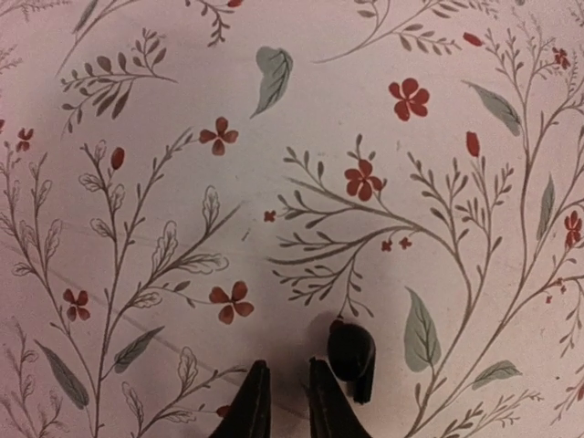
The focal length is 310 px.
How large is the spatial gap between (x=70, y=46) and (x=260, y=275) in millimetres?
130

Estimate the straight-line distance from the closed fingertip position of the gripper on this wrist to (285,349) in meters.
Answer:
0.008

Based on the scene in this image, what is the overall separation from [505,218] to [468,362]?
0.056m

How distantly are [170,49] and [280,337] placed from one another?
111mm

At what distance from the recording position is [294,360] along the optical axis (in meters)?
0.095

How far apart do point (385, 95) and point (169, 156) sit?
78 millimetres

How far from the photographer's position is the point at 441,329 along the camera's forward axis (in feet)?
0.315

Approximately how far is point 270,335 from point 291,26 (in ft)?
0.359

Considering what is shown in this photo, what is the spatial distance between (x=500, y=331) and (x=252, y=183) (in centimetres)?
10.9

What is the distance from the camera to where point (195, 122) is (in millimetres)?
100

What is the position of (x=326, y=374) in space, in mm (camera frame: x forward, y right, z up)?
(83, 11, -47)

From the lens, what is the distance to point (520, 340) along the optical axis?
0.096m

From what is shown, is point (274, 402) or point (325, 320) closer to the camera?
point (274, 402)

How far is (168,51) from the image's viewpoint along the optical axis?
101 mm

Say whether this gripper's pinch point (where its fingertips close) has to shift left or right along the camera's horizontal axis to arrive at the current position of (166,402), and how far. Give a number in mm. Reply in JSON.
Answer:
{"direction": "left", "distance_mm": 46}

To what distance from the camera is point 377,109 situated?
0.100 meters

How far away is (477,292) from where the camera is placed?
97 millimetres

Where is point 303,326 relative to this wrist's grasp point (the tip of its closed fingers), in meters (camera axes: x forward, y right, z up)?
(0.003, 0.004, 0.016)

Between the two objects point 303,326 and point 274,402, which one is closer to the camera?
point 274,402

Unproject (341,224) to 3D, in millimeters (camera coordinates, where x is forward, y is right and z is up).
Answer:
(98, 17, -3)

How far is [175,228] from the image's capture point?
0.098m

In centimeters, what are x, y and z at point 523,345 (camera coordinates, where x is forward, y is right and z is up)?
(9.6, 9.6, -5.4)

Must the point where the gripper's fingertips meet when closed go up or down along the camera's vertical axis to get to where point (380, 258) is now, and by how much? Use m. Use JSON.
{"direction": "up", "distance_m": 0.038}

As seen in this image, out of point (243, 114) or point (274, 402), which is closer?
point (274, 402)

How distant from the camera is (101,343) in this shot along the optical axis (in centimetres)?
9.5
